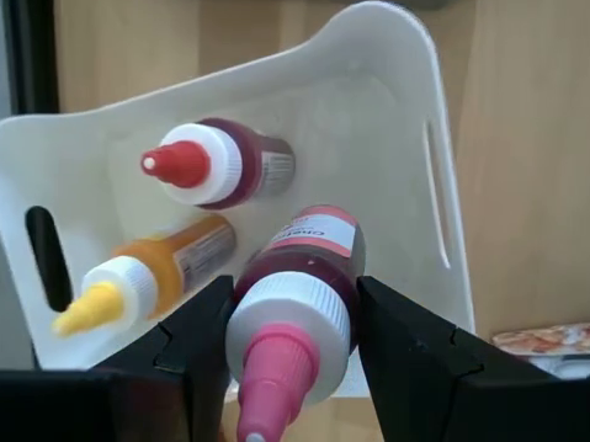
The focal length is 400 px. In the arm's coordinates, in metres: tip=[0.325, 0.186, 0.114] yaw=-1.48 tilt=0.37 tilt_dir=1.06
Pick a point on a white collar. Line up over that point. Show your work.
White collar: pixel (287, 321)
Where the gripper would land: (291, 293)
Error right in the picture ≈ 0.005 m
Error up in the picture ≈ 0.004 m
Picture right, in the arm's axes = (cos(yaw), sin(yaw)) = (cos(-1.48), sin(-1.48)) = (0.091, -0.996)
Picture up, in the arm's axes = (-sin(yaw), cos(yaw)) = (0.996, 0.091)
Move = error right × picture right + error up × picture up = 0.005 × (0.091, -0.996) + 0.004 × (0.996, 0.091) = (0.004, -0.005) m
Goal = tip + move = (0.325, 0.186) + (0.004, -0.005) = (0.329, 0.181) m
Distance to move = √(0.004² + (-0.005)²) = 0.006 m
Lined up before moving (within 0.02 m)? 0.006 < 0.02, so yes
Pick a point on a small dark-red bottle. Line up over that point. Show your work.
Small dark-red bottle: pixel (307, 250)
Where the gripper would land: (291, 293)
Error right in the picture ≈ 0.004 m
Error up in the picture ≈ 0.014 m
Picture right, in the arm's axes = (cos(yaw), sin(yaw)) = (cos(-1.48), sin(-1.48)) = (0.091, -0.996)
Picture up, in the arm's axes = (-sin(yaw), cos(yaw)) = (0.996, 0.091)
Move = error right × picture right + error up × picture up = 0.004 × (0.091, -0.996) + 0.014 × (0.996, 0.091) = (0.014, -0.003) m
Goal = tip + move = (0.325, 0.186) + (0.014, -0.003) = (0.339, 0.183) m
Distance to move = √(0.014² + (-0.003)²) = 0.014 m
Lined up before moving (within 0.02 m)? 0.014 < 0.02, so yes
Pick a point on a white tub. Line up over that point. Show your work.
White tub: pixel (398, 110)
Where the gripper would land: (291, 293)
Error right in the picture ≈ 0.028 m
Error up in the picture ≈ 0.064 m
Picture right, in the arm's axes = (cos(yaw), sin(yaw)) = (cos(-1.48), sin(-1.48)) = (0.091, -0.996)
Picture up, in the arm's axes = (-sin(yaw), cos(yaw)) = (0.996, 0.091)
Move = error right × picture right + error up × picture up = 0.028 × (0.091, -0.996) + 0.064 × (0.996, 0.091) = (0.066, -0.022) m
Goal = tip + move = (0.325, 0.186) + (0.066, -0.022) = (0.391, 0.164) m
Distance to move = √(0.066² + (-0.022)²) = 0.070 m
Lined up before moving (within 0.02 m)? 0.070 ≥ 0.02, so no
